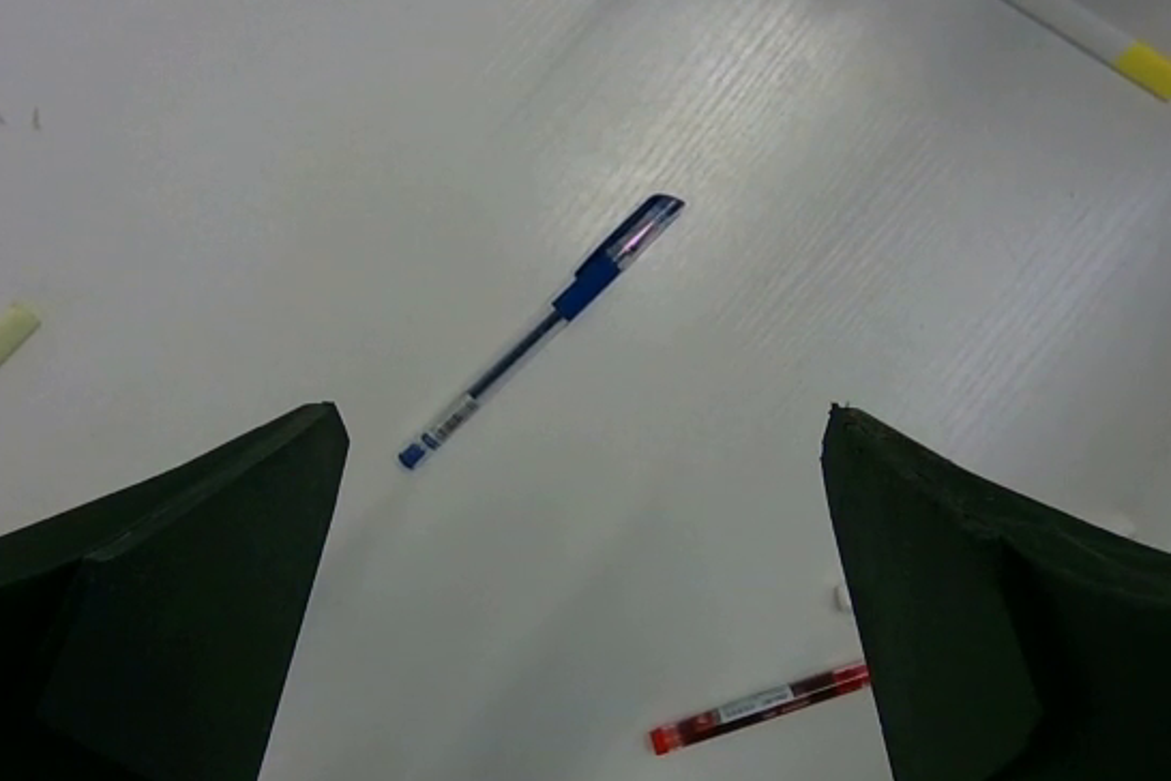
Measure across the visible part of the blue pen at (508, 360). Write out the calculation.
Physical span ≈ 15.0 cm
Edges: (402, 467), (674, 195)
Apparent span = √((674 − 402)² + (467 − 195)²) = 385 px
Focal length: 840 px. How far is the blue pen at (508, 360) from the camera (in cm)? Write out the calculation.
Depth = focal length × physical span ÷ apparent span = 840 × 15.0 ÷ 385 = 32.7 cm
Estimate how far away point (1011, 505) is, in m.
0.10
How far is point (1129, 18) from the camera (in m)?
0.35
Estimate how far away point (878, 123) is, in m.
0.34
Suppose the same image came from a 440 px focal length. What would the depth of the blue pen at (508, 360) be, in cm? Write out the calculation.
Depth = focal length × physical span ÷ apparent span = 440 × 15.0 ÷ 385 = 17.1 cm
